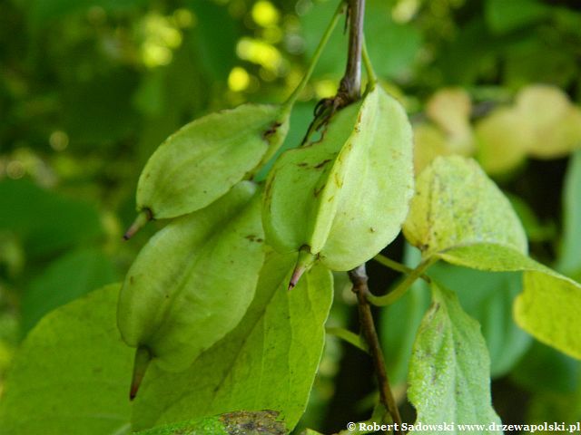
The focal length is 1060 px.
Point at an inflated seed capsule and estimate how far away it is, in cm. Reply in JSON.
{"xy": [192, 283], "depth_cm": 19.5}
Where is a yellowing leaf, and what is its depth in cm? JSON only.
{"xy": [451, 369], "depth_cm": 19.4}
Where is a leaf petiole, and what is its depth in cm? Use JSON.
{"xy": [402, 285], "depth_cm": 20.5}
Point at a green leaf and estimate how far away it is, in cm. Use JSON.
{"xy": [251, 356], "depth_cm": 19.8}
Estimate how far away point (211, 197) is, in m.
0.197
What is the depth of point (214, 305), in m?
0.194
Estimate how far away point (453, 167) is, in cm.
22.3
